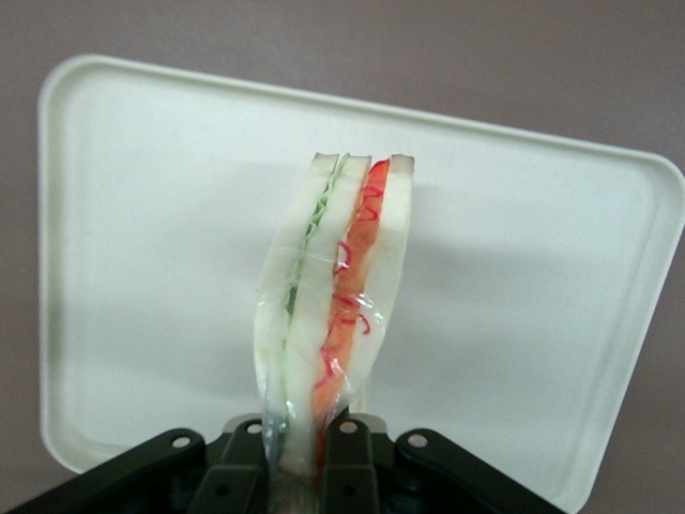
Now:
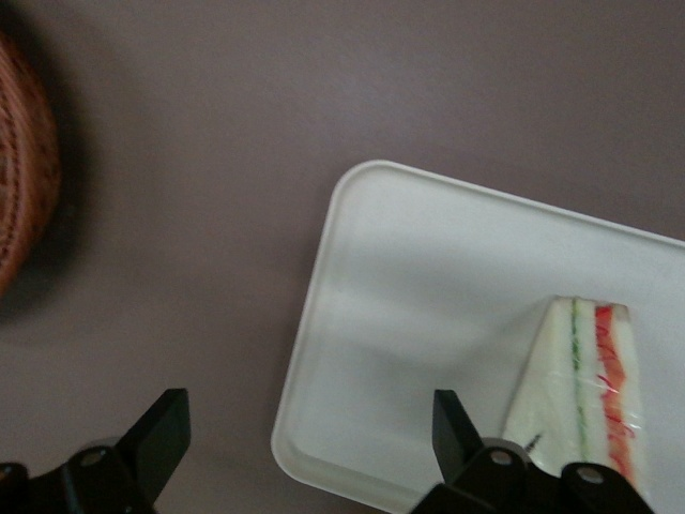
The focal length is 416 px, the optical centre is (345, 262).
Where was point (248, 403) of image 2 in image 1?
[10, 394]
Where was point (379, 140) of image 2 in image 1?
[90, 33]
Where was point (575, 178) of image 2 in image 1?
[330, 59]
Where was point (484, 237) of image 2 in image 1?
[242, 142]
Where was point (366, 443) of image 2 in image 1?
[165, 414]
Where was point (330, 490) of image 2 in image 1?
hidden
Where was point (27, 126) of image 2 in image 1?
out of view
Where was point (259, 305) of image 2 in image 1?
out of view
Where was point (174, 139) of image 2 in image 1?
out of view
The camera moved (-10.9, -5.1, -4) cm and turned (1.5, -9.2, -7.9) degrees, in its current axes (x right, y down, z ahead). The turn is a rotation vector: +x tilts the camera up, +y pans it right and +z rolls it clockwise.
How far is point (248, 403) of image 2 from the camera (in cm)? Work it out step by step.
In image 1: (10, 394)
Lens distortion: small
Corrected for the turn = (10, 394) rotated by (-1.5, 9.2, 7.9) degrees = (93, 353)
Parallax in x = 93 - 248 = -155 px
Pixels from centre = 93 - 345 = -252 px
Depth = (focal length * move right - pixels from centre * move ahead) / parallax = (416 * (-10.9) - (-252) * (-4)) / (-155) = (-4534.4 - 1008) / (-155) = -5542.4 / (-155) = 35.8 cm
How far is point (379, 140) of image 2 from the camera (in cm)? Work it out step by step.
In image 1: (90, 33)
Lens distortion: small
Corrected for the turn = (90, 33) rotated by (-1.5, 9.2, 7.9) degrees = (206, 37)
Parallax in x = 206 - 379 = -173 px
Pixels from centre = 206 - 345 = -139 px
Depth = (focal length * move right - pixels from centre * move ahead) / parallax = (416 * (-10.9) - (-139) * (-4)) / (-173) = (-4534.4 - 556) / (-173) = -5090.4 / (-173) = 29.4 cm
